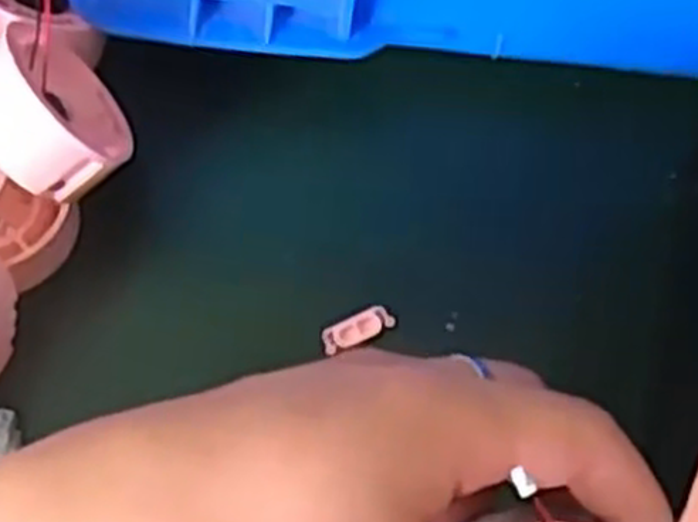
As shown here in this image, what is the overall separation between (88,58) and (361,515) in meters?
0.225

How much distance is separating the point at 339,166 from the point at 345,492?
0.691 feet

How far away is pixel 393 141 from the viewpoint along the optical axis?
403mm

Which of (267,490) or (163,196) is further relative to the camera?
(163,196)

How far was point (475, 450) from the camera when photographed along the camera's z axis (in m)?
0.220

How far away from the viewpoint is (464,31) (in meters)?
0.369

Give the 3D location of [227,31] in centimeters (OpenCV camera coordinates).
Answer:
(-4.1, -7.7, 36.3)

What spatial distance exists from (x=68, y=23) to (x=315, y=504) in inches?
8.68

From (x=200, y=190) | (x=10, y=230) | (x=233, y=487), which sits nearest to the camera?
(x=233, y=487)

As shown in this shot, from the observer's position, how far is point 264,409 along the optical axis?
0.705ft

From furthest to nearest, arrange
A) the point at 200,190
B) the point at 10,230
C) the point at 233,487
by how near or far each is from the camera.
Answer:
1. the point at 200,190
2. the point at 10,230
3. the point at 233,487

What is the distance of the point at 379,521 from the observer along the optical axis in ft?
0.672

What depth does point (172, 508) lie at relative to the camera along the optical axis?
195 mm

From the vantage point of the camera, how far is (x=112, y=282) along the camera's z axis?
37.6 centimetres

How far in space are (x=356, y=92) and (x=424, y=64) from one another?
1.07 inches

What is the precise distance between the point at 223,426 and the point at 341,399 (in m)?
0.023

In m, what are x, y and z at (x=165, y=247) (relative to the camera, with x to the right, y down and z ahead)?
(-0.064, -0.005, 0.382)

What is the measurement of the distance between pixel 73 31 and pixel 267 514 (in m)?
0.219

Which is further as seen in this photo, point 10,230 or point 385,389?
point 10,230

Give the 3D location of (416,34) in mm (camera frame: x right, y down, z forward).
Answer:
(23, -77, 369)

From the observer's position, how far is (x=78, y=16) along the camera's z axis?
0.365 meters

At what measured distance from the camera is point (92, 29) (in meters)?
0.364
